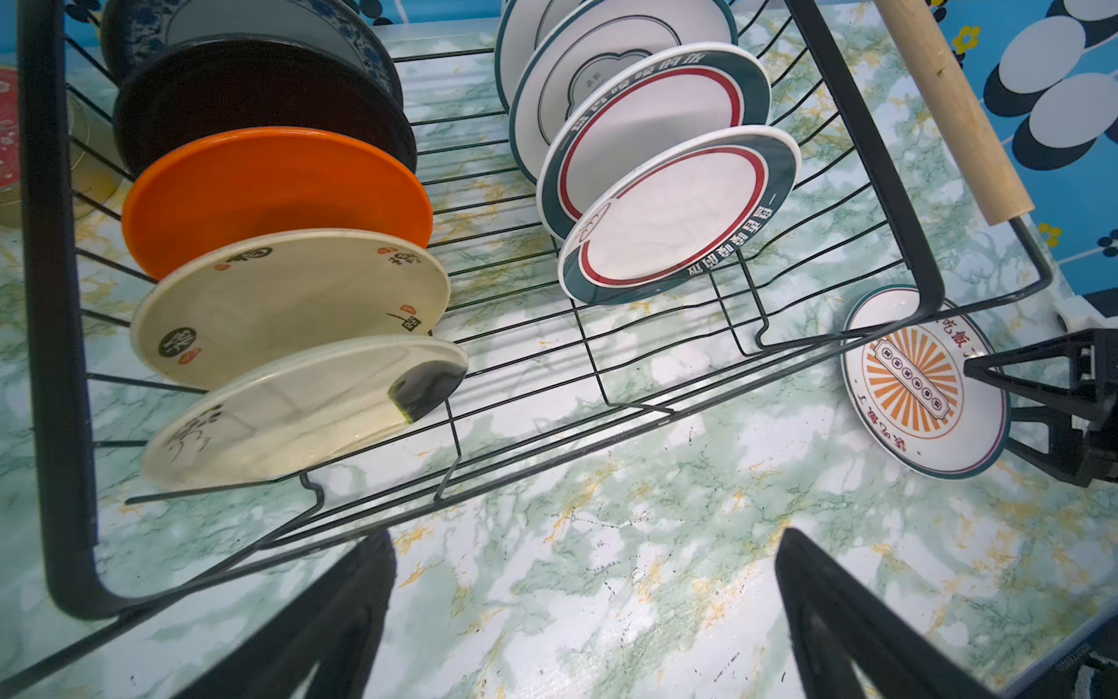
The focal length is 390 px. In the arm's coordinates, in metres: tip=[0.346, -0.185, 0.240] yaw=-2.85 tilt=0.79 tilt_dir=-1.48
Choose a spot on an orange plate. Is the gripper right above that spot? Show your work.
Orange plate: at (246, 183)
Spot straight below the gripper: (521, 484)
Offset right in the image ≈ -0.155 m
Offset up in the image ≈ 0.146 m
Image right, in the arm's axes = (cos(yaw), sin(yaw)) = (cos(-2.85), sin(-2.85)) = (-0.958, -0.287)
Image up, in the arm's axes = (-sin(yaw), cos(yaw)) = (0.287, -0.958)
Move = offset right * image right + offset up * image up = -0.155 * (-0.958, -0.287) + 0.146 * (0.287, -0.958) = (0.190, -0.095) m
New position = tip + move = (0.346, -0.185) + (0.190, -0.095) = (0.536, -0.280) m
Length of the move = sqrt(0.190^2 + (-0.095)^2) = 0.212 m
Lined up (within 0.02 m)? 0.212 >= 0.02, so no
